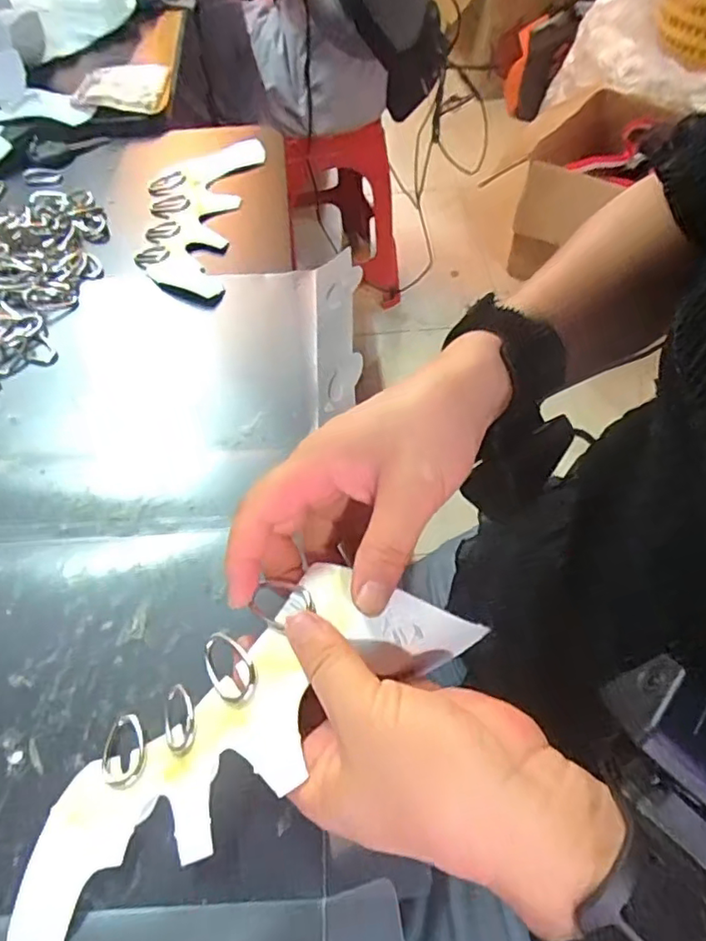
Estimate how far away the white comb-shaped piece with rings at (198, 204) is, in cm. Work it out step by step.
Opposite edges: (253, 138), (200, 305)
Actual size ~ 14.4 cm
Size in pixels = sqrt((253 - 200)**2 + (305 - 138)**2) = 175 px
Focal length ~ 590 px
Depth = focal length * actual size / size in pixels = 590 * 14.4 / 175 = 48.5 cm
